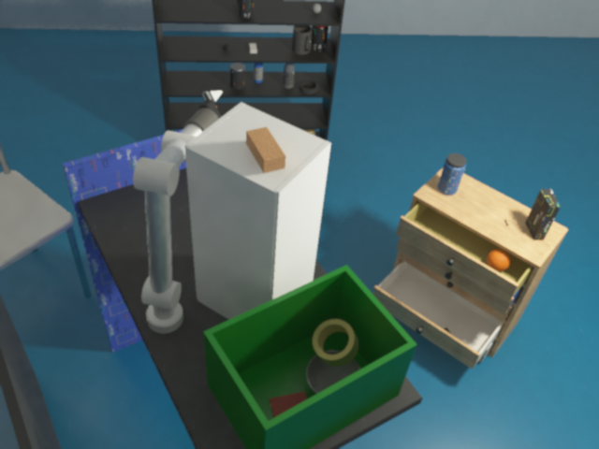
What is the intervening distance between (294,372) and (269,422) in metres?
0.330

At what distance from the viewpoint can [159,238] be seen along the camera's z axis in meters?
1.411

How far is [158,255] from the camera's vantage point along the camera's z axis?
144.3 cm

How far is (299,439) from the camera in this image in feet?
4.385

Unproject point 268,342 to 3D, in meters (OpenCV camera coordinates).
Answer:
(-0.075, 0.284, 1.514)

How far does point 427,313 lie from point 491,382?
365 millimetres

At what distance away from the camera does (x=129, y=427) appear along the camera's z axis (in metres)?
2.280

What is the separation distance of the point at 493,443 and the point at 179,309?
4.539 feet

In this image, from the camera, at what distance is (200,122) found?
5.361ft

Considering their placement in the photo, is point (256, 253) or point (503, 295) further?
point (503, 295)

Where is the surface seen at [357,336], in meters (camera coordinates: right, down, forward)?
(0.143, 0.278, 1.570)

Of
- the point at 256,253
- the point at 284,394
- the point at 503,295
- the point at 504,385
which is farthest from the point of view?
the point at 504,385

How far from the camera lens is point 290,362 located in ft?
5.127

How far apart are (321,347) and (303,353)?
7.9cm

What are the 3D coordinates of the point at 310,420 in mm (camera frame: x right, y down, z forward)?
(22, 404, 1303)

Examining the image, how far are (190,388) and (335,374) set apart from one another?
1.149 feet

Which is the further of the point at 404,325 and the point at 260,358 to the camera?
the point at 404,325

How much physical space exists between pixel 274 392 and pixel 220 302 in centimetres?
27.0

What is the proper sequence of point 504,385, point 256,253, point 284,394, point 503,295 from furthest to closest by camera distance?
point 504,385
point 503,295
point 284,394
point 256,253

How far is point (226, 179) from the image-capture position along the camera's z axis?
1.291 meters

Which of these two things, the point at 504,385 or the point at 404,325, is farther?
the point at 404,325

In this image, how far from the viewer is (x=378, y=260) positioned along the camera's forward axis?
2920 millimetres

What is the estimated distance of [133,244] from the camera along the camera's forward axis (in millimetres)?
1799
